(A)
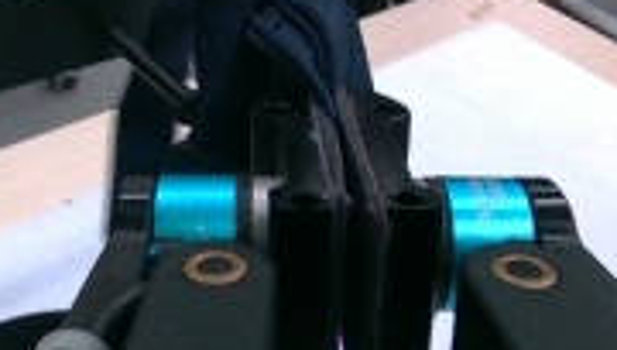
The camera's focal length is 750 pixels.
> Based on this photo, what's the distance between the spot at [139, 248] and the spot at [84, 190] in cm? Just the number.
33.5
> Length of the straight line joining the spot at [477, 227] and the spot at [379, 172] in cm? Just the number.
1.3
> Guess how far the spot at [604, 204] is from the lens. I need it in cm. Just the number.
46.2
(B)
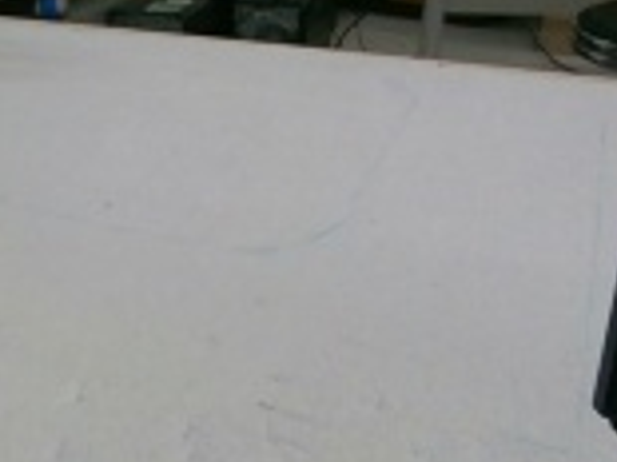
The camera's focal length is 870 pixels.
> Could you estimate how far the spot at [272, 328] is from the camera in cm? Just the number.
23.2
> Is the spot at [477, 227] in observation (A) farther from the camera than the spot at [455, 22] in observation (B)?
No
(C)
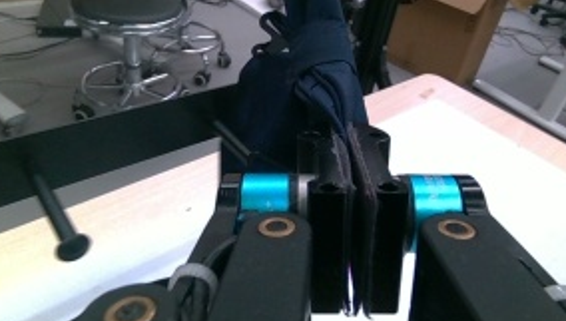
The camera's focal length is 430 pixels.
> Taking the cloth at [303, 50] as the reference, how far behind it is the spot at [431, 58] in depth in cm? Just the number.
192.3
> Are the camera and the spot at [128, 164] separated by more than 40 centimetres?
No
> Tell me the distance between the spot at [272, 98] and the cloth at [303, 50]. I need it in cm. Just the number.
2.8
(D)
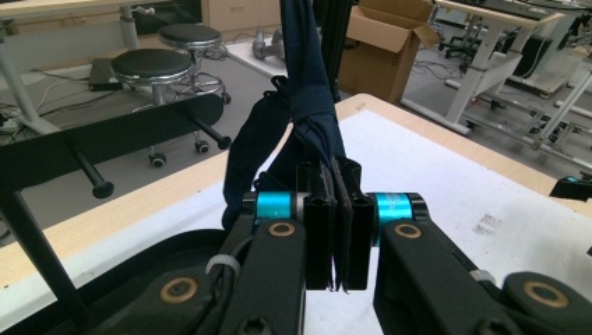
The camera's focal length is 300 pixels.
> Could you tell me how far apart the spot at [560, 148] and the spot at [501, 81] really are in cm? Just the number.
66.8
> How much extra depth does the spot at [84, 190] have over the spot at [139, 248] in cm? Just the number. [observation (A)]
31.8
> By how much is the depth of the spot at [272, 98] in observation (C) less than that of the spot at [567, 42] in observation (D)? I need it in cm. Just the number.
268.8
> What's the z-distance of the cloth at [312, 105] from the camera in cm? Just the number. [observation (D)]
11.4
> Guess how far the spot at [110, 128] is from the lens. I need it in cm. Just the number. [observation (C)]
15.4
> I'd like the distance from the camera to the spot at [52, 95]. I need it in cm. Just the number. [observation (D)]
173.6
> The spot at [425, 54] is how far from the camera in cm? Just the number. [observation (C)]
205.1
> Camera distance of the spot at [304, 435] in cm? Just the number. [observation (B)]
19.7
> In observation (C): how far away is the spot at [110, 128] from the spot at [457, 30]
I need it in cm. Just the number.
200.6
